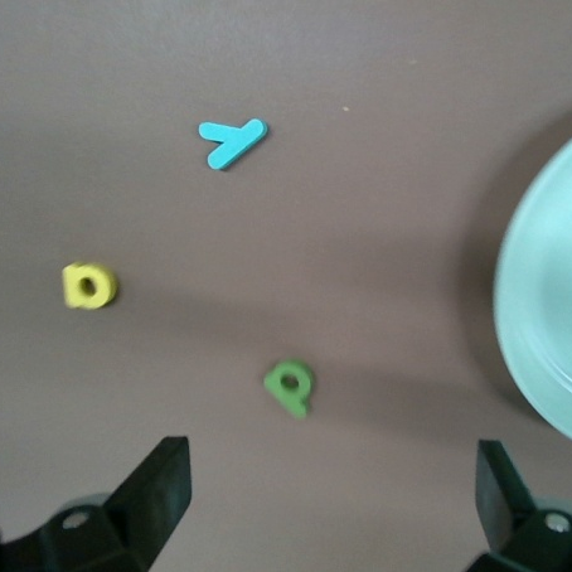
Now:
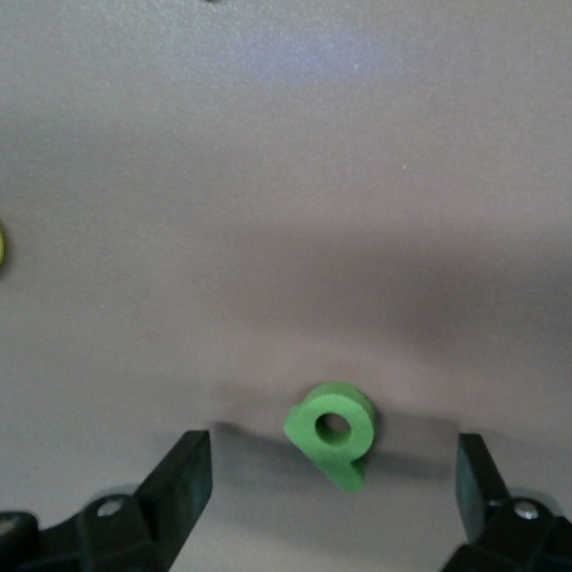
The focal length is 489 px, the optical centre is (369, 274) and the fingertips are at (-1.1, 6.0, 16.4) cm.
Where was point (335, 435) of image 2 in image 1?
[291, 386]
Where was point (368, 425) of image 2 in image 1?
[308, 381]
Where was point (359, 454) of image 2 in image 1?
[303, 397]
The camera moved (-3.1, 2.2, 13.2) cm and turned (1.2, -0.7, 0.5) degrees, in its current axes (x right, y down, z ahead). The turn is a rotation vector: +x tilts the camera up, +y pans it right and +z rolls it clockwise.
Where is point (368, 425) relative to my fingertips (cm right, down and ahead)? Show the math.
In image 1: (308, 381)
Lens distortion: small
Without the rotation = (308, 381) rotated by (-1.2, 0.7, -0.5) degrees = (315, 392)
Shift in x = 315 - 368 = -53 px
Pixels from centre = 315 - 369 = -54 px
Depth = (focal length * move right - pixels from centre * move ahead) / shift = (489 * (-3.1) - (-54) * 13.2) / (-53) = (-1515.9 - (-712.8)) / (-53) = -803.1 / (-53) = 15.2 cm
Right of the camera = (x - centre x) * depth / focal length = (368 - 369) * 15.2 / 489 = 0.0 cm
Down from the camera = (y - centre y) * depth / focal length = (425 - 274) * 15.2 / 489 = 4.7 cm
From the fingertips = (right, down, depth) - fingertips = (0.0, 4.7, 15.2) - (-1.1, 6.0, 16.4) = (1.1, -1.3, -1.2) cm
Would the fingertips close on that exact spot? maybe
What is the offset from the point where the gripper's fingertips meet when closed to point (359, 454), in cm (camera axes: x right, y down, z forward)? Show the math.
In image 1: (303, 397)
Lens distortion: small
Without the rotation = (303, 397) rotated by (-1.2, 0.7, -0.5) degrees = (310, 408)
Shift in x = 310 - 359 = -49 px
Pixels from centre = 310 - 369 = -59 px
Depth = (focal length * move right - pixels from centre * move ahead) / shift = (489 * (-3.1) - (-59) * 13.2) / (-49) = (-1515.9 - (-778.8)) / (-49) = -737.1 / (-49) = 15.0 cm
Right of the camera = (x - centre x) * depth / focal length = (359 - 369) * 15.0 / 489 = -0.3 cm
Down from the camera = (y - centre y) * depth / focal length = (454 - 274) * 15.0 / 489 = 5.5 cm
From the fingertips = (right, down, depth) - fingertips = (-0.3, 5.5, 15.0) - (-1.1, 6.0, 16.4) = (0.8, -0.5, -1.4) cm
Would the fingertips close on that exact spot? yes
